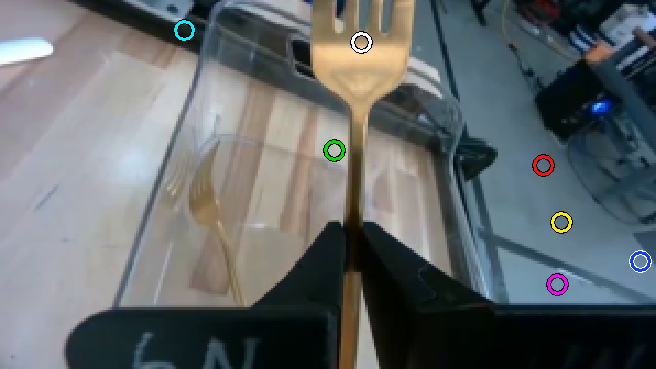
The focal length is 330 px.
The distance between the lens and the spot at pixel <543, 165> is 2.4 meters.
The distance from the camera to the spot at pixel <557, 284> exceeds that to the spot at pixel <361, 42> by 1.6 meters.
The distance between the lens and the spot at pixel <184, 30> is 0.3 meters.
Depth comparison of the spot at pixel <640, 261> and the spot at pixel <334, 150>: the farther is the spot at pixel <640, 261>.
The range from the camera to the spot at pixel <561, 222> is 2.1 meters.
